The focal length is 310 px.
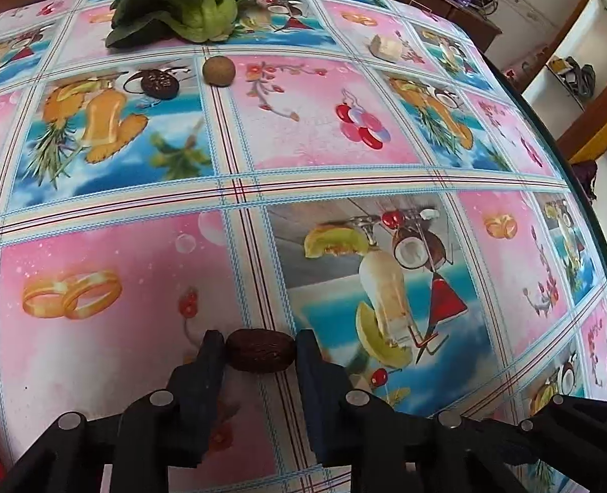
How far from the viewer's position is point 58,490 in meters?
0.03

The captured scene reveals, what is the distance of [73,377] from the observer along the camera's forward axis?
0.314ft

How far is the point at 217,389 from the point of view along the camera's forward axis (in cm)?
9.0

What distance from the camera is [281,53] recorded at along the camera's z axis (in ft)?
0.76

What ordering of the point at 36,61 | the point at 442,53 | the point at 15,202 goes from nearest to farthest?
the point at 15,202, the point at 36,61, the point at 442,53

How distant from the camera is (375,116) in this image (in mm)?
222

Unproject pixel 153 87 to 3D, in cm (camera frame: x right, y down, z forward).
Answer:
(-9.1, -10.3, 16.3)

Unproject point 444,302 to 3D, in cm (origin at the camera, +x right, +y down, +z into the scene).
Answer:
(8.3, 3.1, 16.6)

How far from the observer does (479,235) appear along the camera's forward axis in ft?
0.66

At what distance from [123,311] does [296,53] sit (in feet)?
0.80

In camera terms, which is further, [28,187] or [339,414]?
[28,187]

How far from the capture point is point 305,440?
115mm

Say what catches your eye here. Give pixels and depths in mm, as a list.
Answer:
- brown kiwi [218, 70]: 179 mm
- dark red date [260, 350]: 113 mm
- pale chunk [386, 47]: 266 mm
- leafy green vegetable [186, 3]: 172 mm
- dark round fruit [159, 83]: 162 mm

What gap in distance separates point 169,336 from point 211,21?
0.23 metres

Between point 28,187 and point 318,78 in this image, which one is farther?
point 318,78

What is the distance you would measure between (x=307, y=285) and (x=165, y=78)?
154mm

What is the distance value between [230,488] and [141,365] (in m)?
0.07

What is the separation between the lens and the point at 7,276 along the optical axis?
10.0 cm
